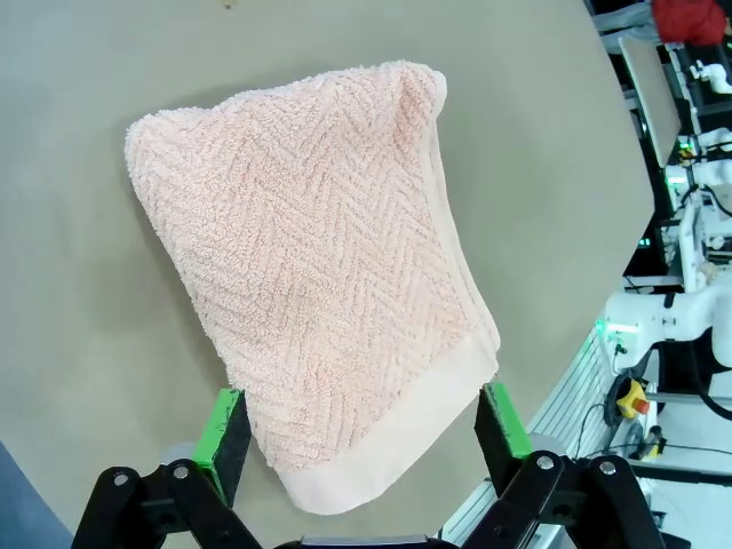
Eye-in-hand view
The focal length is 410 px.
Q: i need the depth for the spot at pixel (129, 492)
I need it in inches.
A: 3.4 in
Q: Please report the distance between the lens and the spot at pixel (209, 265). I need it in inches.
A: 8.0 in
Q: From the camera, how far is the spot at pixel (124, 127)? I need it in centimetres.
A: 21.2 cm
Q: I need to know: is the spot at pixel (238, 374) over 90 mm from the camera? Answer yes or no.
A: yes
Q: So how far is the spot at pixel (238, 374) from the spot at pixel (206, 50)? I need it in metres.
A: 0.216 m
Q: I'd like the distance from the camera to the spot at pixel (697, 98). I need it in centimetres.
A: 277.7 cm
